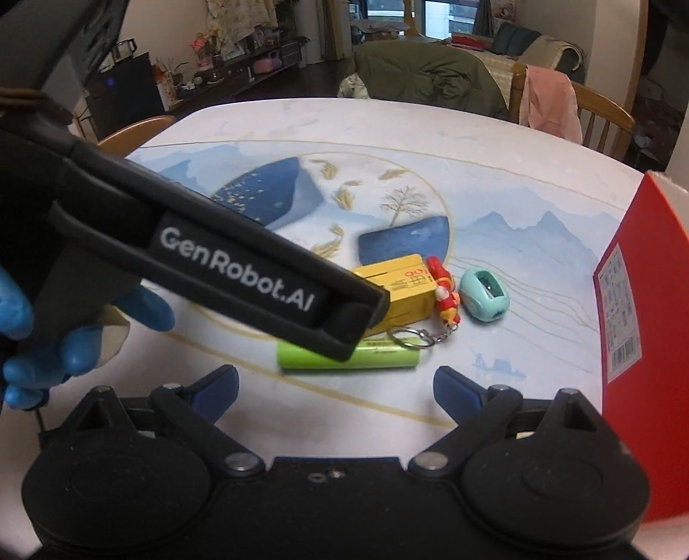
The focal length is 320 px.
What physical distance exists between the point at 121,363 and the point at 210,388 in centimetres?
15.5

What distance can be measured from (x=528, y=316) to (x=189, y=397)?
214 millimetres

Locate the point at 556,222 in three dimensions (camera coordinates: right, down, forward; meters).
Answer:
(0.218, -0.073, 0.262)

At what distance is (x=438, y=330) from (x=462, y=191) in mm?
170

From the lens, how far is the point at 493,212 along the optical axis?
10.71 inches

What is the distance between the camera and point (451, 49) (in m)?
0.81

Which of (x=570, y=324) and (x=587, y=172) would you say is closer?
(x=570, y=324)

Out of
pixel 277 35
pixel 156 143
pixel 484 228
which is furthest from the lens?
pixel 277 35

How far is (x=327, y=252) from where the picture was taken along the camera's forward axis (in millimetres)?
254

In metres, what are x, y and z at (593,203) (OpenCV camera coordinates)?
(0.303, -0.108, 0.281)

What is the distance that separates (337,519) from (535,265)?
0.26 m

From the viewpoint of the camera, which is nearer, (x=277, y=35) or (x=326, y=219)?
(x=326, y=219)

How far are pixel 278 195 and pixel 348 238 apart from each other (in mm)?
100

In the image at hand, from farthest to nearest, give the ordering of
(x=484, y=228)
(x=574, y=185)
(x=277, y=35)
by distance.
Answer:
(x=277, y=35) > (x=574, y=185) > (x=484, y=228)

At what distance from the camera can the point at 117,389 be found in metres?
0.19

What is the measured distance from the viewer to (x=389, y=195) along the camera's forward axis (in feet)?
0.97

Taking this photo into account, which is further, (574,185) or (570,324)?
(574,185)

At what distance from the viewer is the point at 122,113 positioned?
157.3 centimetres

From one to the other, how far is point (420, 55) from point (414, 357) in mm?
1150

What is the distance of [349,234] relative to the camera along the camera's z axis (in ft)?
0.87

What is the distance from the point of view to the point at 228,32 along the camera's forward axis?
237.4cm

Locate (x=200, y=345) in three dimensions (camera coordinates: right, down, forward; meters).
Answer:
(-0.095, 0.035, 0.207)

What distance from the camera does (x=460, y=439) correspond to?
0.06 m
